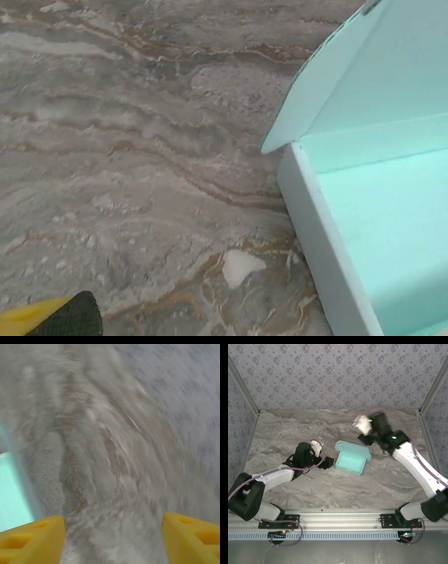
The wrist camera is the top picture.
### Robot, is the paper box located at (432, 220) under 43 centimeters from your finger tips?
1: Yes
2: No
1

